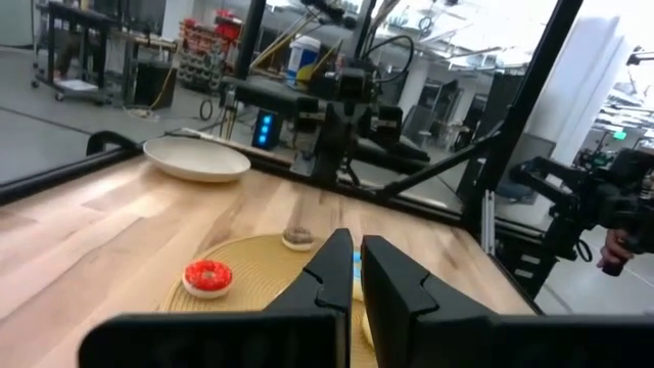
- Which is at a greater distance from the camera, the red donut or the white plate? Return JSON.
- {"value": "white plate"}
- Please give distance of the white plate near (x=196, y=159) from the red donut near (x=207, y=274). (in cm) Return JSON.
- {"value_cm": 37.5}
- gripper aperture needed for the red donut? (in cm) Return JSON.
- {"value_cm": 4.6}
